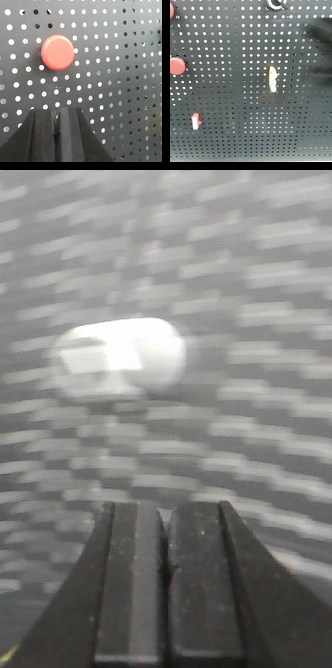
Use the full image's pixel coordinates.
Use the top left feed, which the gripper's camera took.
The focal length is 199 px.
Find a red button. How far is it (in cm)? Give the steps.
Position in the image: (57, 52)
Endpoints: (57, 34), (57, 70)
Size in the image = 70 - 34 = 36 px
Actual size ≈ 4.1 cm
Depth = focal length · actual size / size in the image = 199 · 4.1 / 36 = 22.7 cm
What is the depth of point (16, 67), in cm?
22.9
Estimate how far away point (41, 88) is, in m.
0.24
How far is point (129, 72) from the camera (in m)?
0.29
